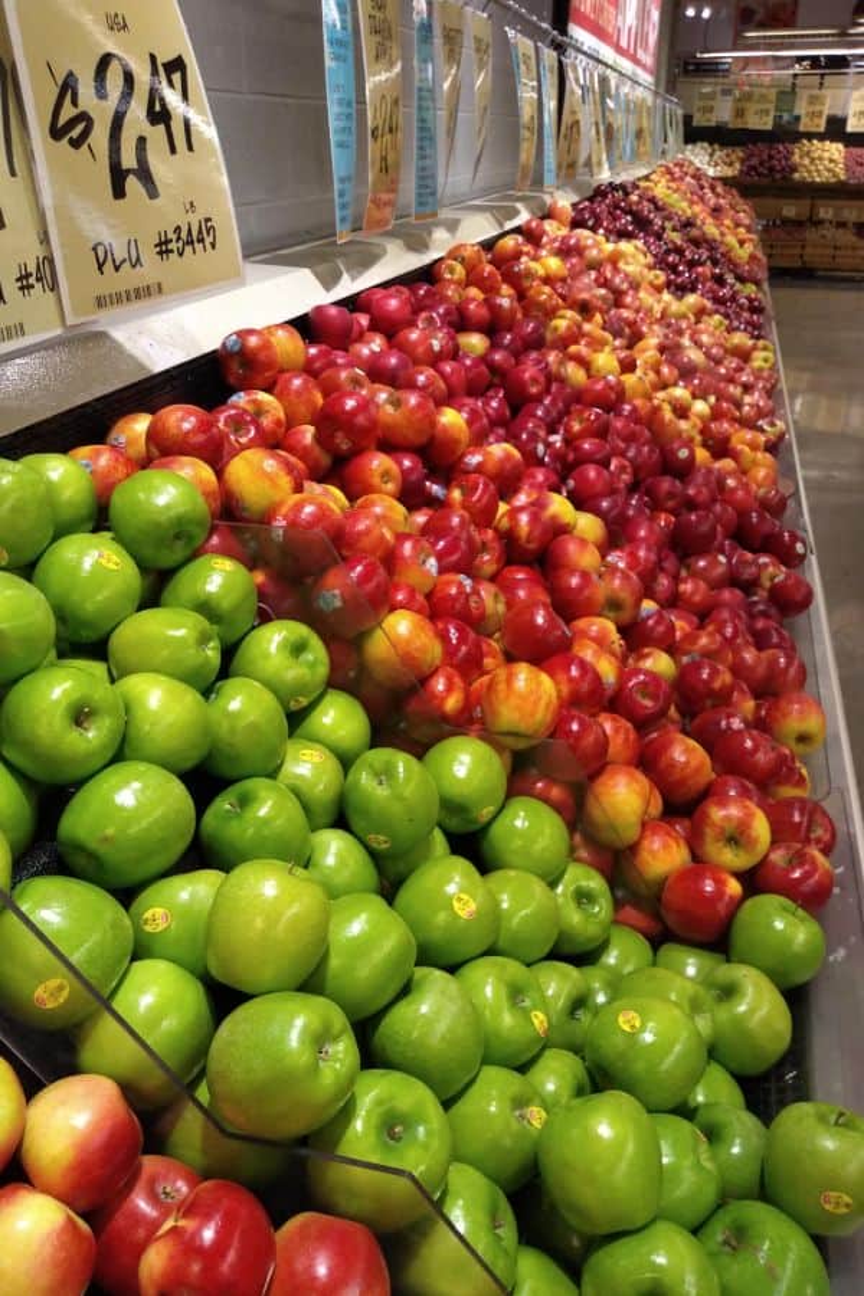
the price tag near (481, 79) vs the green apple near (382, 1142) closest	the green apple
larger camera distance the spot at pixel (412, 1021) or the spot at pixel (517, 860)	the spot at pixel (517, 860)
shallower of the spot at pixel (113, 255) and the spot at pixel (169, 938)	the spot at pixel (169, 938)
